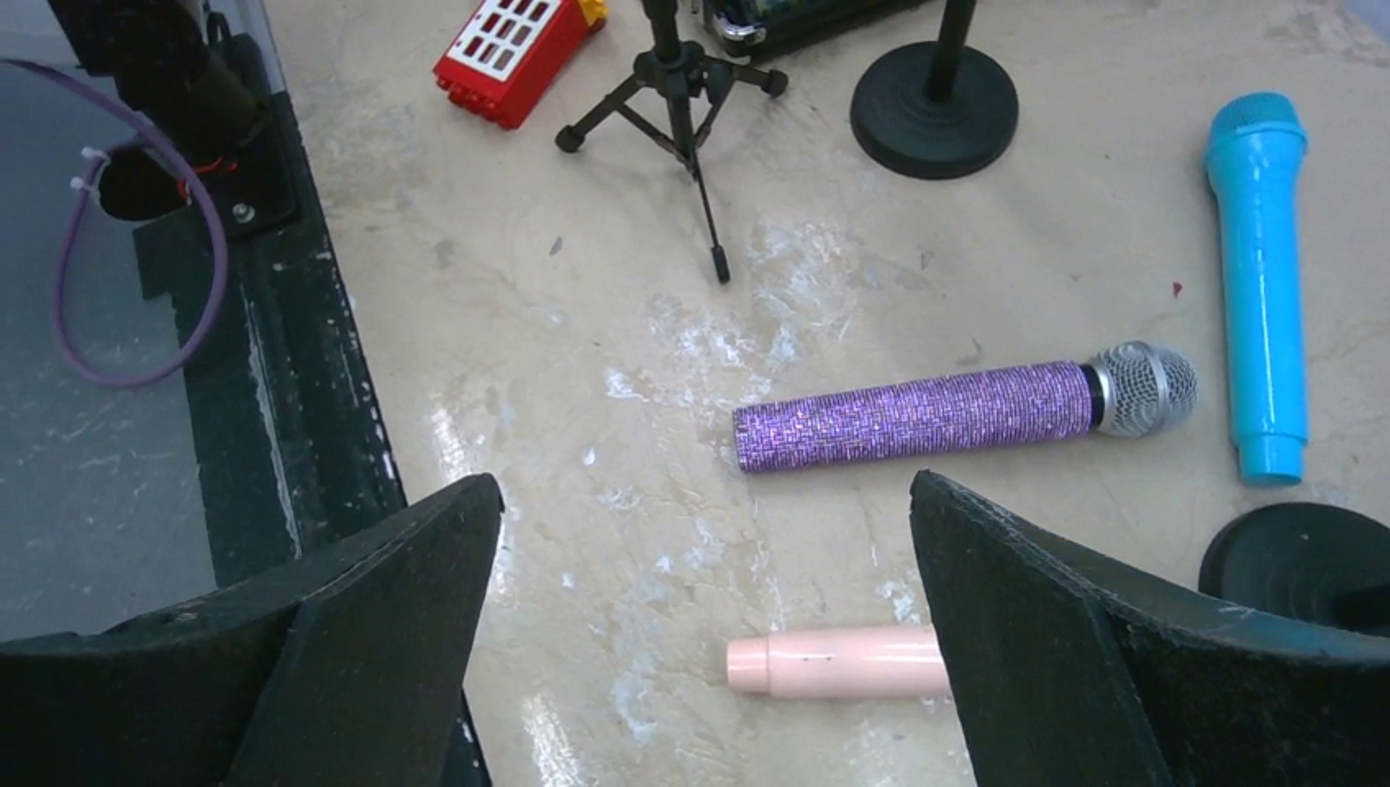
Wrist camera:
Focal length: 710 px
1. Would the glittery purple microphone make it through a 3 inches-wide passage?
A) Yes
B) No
A
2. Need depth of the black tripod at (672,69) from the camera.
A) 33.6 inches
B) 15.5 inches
B
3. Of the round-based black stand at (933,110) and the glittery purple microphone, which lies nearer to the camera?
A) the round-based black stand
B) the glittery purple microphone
B
